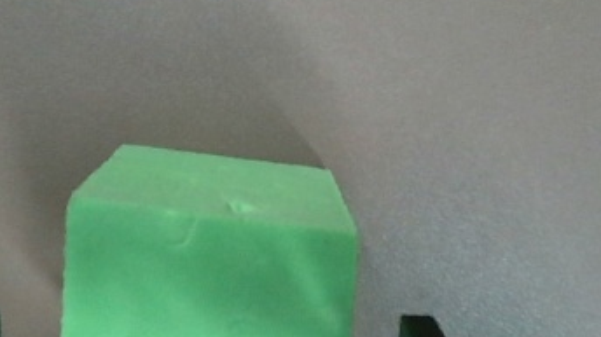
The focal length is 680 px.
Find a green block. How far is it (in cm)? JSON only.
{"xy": [212, 264], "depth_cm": 13.6}
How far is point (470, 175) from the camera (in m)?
0.196
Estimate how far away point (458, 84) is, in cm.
19.3
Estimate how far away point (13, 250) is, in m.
0.198
